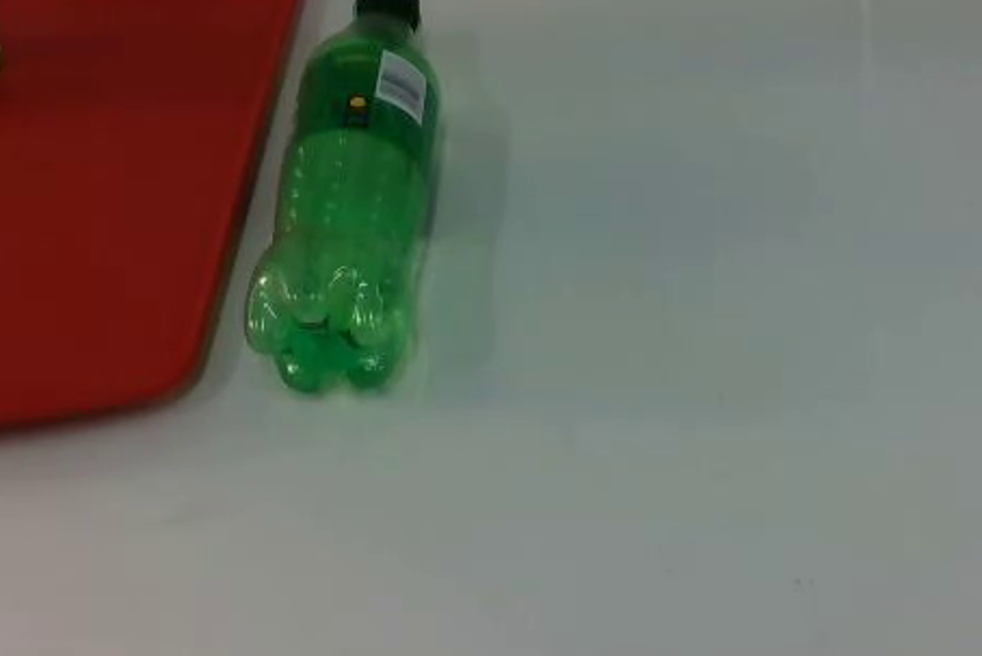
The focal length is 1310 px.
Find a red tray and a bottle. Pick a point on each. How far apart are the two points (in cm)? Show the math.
Red tray: at (83, 182), depth: about 59.9 cm
Bottle: at (334, 291), depth: about 48.9 cm
Gap across the image: about 14.8 cm
Depth gap = 59.9 - 48.9 = 11.0 cm
Straight-line distance = sqrt(gap across the image^2 + depth gap^2) = sqrt(14.8^2 + 11.0^2) = 18.4 cm
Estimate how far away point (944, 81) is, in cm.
63.1
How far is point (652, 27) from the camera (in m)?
0.670
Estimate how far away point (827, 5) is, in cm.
67.6
